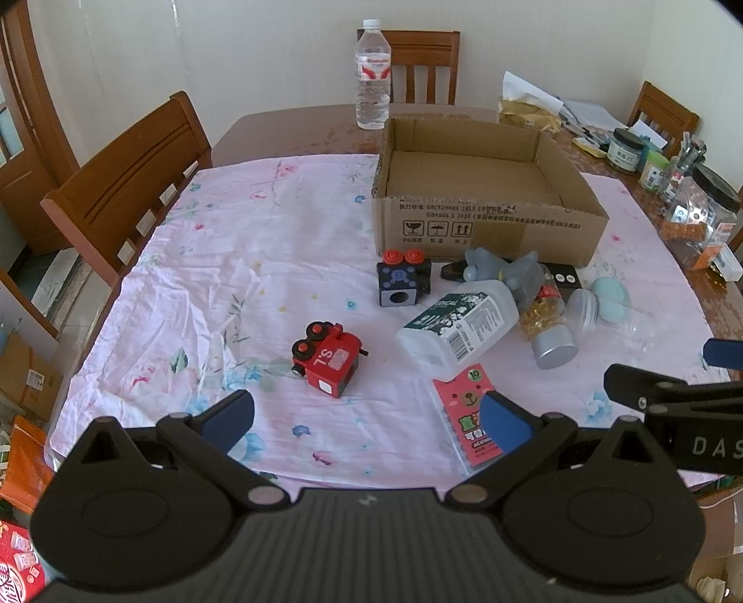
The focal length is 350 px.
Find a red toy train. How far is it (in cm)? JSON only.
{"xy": [326, 356], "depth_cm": 25.9}
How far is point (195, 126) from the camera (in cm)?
56.2
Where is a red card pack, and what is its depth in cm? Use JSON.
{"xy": [460, 394], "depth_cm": 25.3}
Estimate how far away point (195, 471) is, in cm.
6.8
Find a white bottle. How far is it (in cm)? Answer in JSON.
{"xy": [447, 337], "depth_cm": 22.8}
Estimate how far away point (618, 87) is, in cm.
99.4
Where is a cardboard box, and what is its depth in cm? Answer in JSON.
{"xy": [455, 185], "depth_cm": 42.4}
